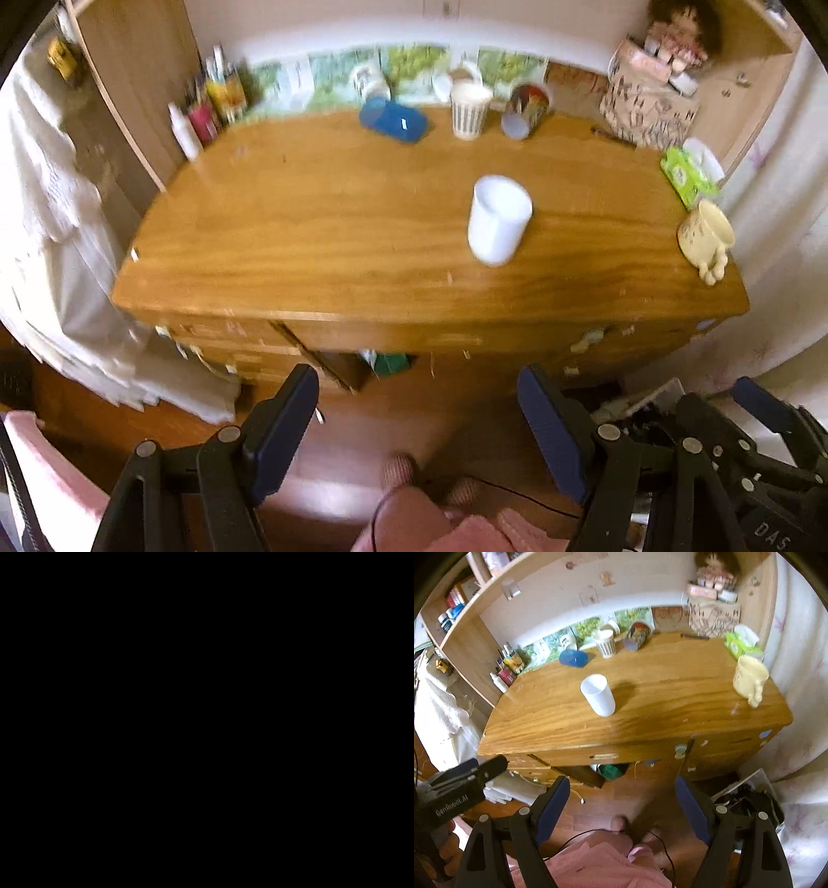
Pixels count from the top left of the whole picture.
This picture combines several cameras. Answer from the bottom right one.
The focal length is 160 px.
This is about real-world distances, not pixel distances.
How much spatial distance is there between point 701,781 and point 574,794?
0.858 metres

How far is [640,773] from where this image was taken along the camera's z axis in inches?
39.76

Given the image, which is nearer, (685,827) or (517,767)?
(517,767)

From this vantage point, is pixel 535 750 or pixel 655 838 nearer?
pixel 535 750

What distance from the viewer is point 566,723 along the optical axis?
40.0 cm

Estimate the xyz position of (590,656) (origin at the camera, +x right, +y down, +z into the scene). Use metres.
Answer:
(-0.122, -0.289, 0.535)

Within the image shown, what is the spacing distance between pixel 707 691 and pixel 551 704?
1.467ft

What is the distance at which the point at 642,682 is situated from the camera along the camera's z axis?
40.9cm

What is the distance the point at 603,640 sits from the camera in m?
0.439

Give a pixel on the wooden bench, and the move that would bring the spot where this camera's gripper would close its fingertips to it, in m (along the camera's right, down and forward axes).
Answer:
(672, 697), offset (0.118, -0.127, 0.236)

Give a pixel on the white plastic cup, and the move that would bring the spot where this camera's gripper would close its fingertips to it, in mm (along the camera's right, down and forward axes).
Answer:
(598, 698), offset (-52, -110, 189)

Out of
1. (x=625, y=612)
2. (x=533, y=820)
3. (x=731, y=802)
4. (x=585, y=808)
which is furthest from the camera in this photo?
(x=585, y=808)

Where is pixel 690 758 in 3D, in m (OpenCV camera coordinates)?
(0.213, 0.078, 0.473)

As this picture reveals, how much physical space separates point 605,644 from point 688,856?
1.134m

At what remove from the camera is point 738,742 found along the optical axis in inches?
14.17

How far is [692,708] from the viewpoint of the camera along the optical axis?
0.338 m

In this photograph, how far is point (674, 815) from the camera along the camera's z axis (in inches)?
32.87

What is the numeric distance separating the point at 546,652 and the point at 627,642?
0.458 metres

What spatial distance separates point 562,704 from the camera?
0.441 meters
